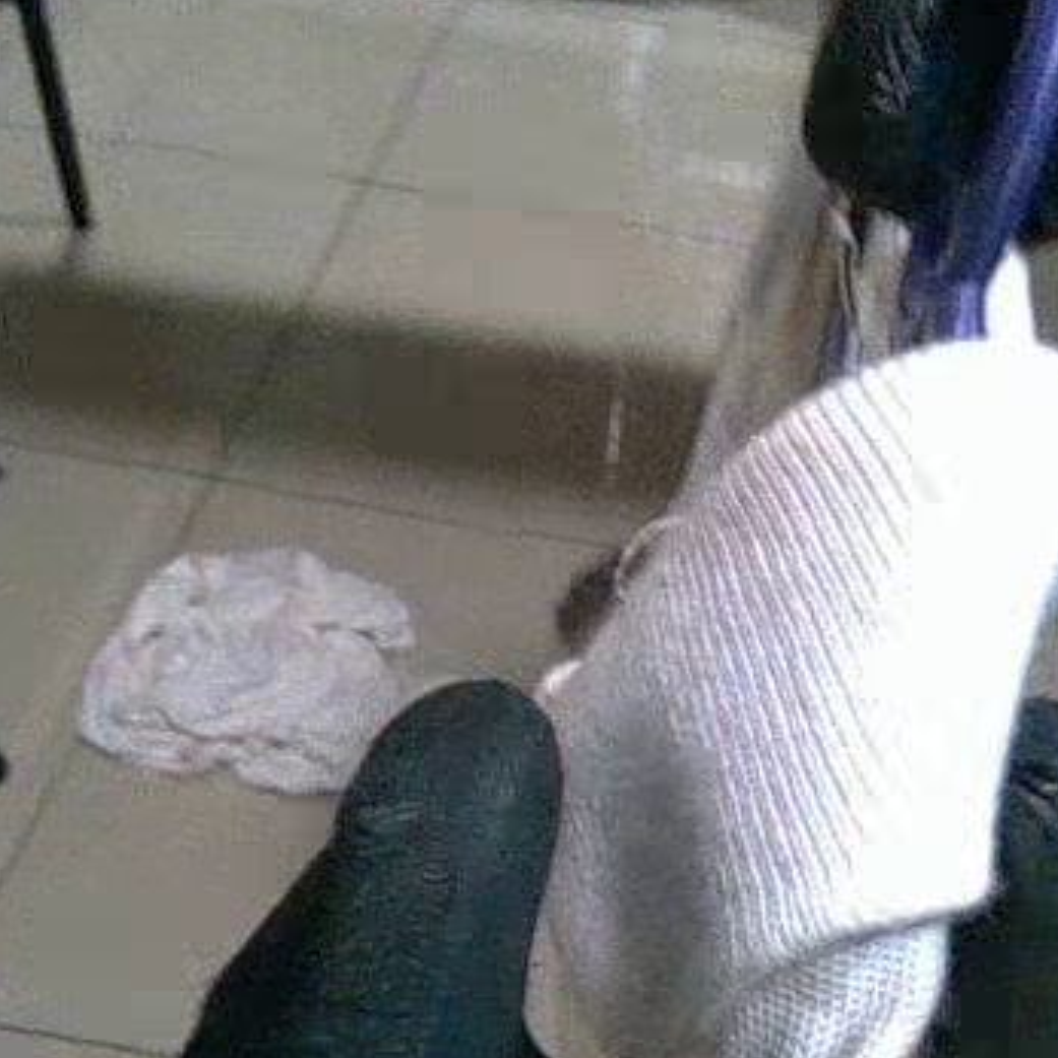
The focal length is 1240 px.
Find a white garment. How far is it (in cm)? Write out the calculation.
Location: (242, 663)
Edges: (110, 639), (401, 690)
Apparent size = sqrt((401 - 110)^2 + (690 - 639)^2) = 295 px
Real size: about 23.4 cm
Depth = focal length * real size / apparent size = 1240 * 23.4 / 295 = 98.4 cm
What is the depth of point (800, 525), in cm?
7.8
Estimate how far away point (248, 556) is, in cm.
103.3
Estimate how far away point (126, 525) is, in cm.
108.2
